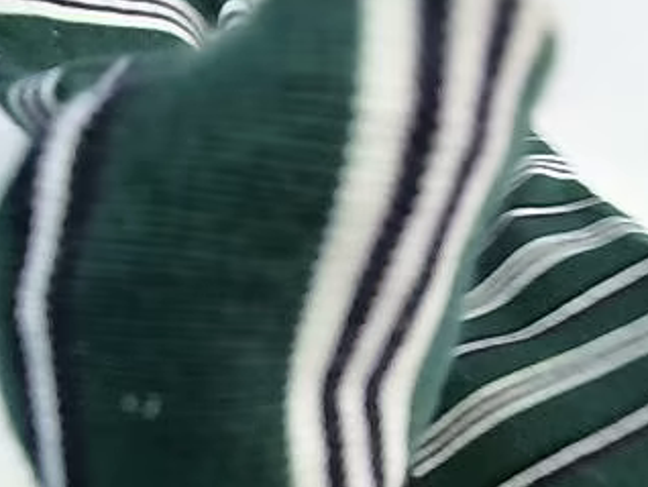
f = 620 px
Euclidean the surface at [314, 202]–the surface at [390, 278]:
0.5 inches
the surface at [353, 280]–the surface at [320, 202] distance:
0.3 inches
viewer distance to the surface at [394, 115]:
2.6 inches
the surface at [378, 15] → the surface at [394, 115] length:
0.4 inches
estimated depth of the surface at [314, 202]:
2.5 inches
the surface at [378, 15] distance to camera:
2.6 inches
camera range to the surface at [380, 72]:
2.6 inches
